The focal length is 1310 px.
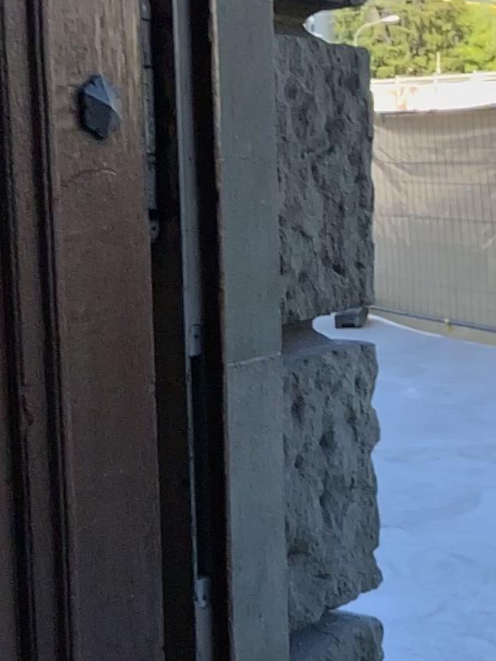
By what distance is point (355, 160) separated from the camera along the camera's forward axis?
2194mm

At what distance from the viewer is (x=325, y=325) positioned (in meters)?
2.14

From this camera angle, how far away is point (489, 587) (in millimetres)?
4641

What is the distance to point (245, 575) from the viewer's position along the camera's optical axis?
184 cm

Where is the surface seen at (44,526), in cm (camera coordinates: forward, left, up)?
(127, 19, -19)

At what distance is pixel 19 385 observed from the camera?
124cm

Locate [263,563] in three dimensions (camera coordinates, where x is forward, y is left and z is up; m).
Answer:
(1.91, -0.02, -0.34)

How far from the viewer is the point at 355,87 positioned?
2197 millimetres

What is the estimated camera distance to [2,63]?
1.19 metres

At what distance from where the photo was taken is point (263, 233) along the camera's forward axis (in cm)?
193

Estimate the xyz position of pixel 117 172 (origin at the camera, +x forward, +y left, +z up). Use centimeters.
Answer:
(132, 13, 16)

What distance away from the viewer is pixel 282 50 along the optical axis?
2.04m
